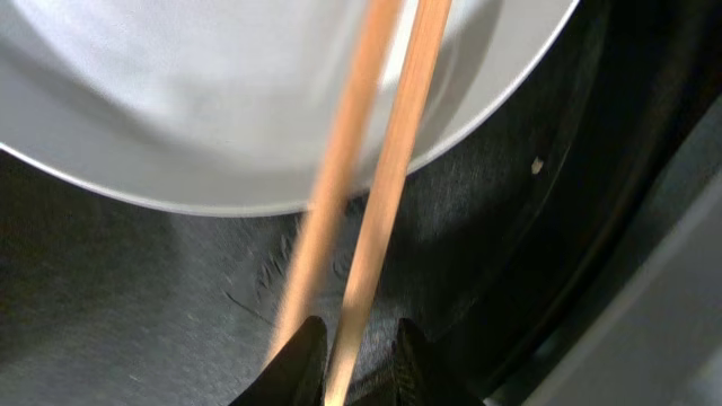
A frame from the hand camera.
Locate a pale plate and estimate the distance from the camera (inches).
(169, 102), 4.5 in
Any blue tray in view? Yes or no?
No.
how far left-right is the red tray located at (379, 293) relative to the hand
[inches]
No red tray in view, so I can't say.
